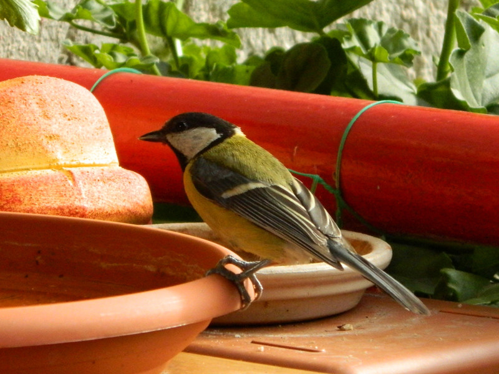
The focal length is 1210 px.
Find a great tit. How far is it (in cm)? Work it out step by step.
Location: (261, 202)
Opposite edges: (159, 129), (426, 314)
Size in the image = sqrt((426 - 159)^2 + (314 - 129)^2) = 325 px
True size ≈ 13.0 cm
Depth = focal length * true size / size in the image = 1210 * 13.0 / 325 = 48.4 cm
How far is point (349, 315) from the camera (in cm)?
46.0
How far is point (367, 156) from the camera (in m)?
0.512
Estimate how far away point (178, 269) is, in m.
0.353
